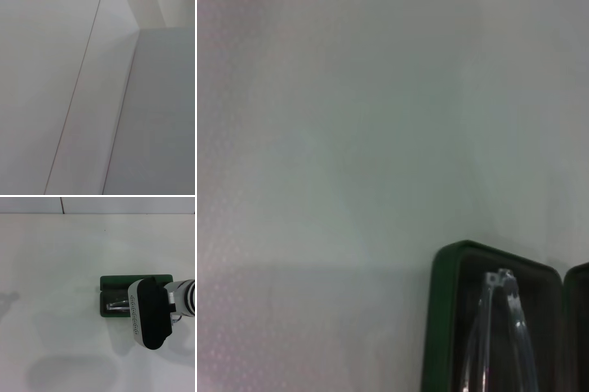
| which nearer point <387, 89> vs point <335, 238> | Point <335, 238> |
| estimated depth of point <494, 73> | 25 cm |
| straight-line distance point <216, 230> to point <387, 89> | 9 cm |
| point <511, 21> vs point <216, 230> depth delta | 11 cm |
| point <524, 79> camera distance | 26 cm |
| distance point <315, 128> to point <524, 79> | 13 cm |
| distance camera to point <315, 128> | 19 cm |
